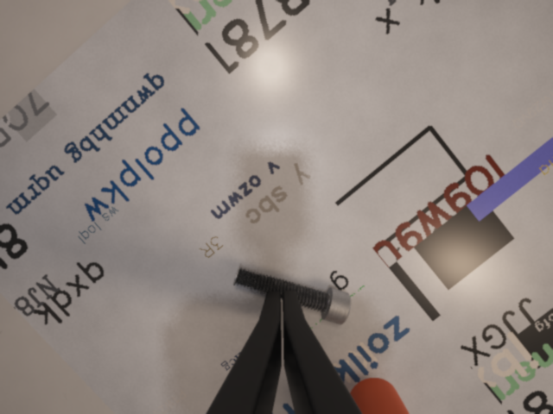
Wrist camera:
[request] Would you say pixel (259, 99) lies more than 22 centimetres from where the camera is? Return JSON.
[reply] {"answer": false}
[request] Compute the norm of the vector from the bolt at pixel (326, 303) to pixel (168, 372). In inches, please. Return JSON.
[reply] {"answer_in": 3.5}
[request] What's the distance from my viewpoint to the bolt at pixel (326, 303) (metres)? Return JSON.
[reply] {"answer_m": 0.145}
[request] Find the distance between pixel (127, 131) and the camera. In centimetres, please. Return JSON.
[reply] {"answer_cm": 14.9}
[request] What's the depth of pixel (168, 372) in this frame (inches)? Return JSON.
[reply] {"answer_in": 6.3}
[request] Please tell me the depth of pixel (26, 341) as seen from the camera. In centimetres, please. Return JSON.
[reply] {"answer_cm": 15.9}
